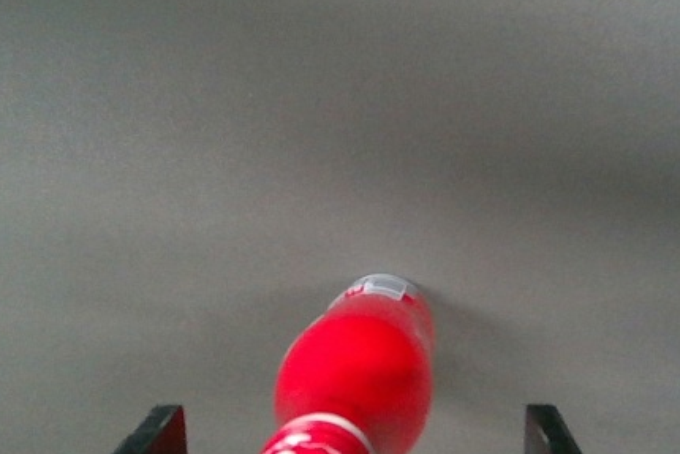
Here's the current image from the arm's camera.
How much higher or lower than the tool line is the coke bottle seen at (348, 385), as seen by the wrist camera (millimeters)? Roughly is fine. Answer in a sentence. In the wrist camera image, the vertical offset of the coke bottle seen at (348, 385) from the gripper's pointing line is 6 mm up.
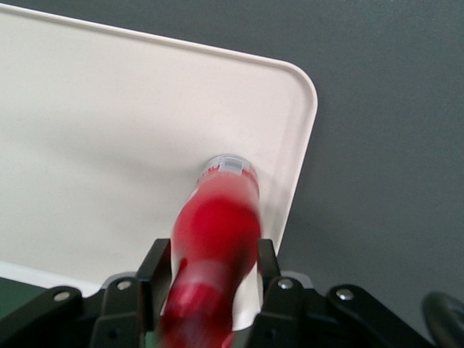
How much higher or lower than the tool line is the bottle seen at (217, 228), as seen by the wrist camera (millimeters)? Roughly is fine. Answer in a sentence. In the wrist camera image, the vertical offset of the bottle seen at (217, 228) from the gripper's pointing line is 17 mm up.
